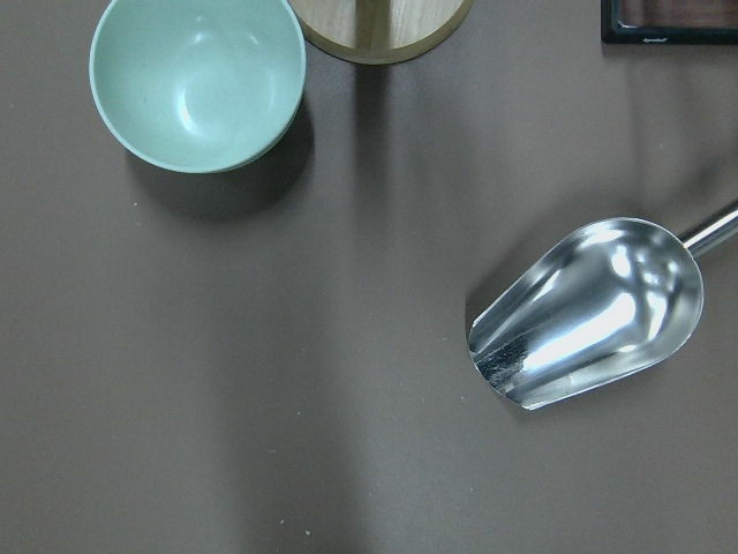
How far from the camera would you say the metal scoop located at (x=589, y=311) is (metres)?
The metal scoop located at (x=589, y=311) sits about 0.347 metres away.
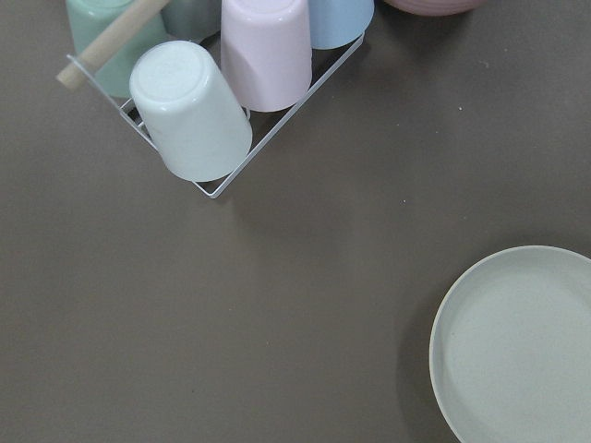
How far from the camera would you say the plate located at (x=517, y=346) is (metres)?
The plate located at (x=517, y=346) sits about 0.388 metres away.
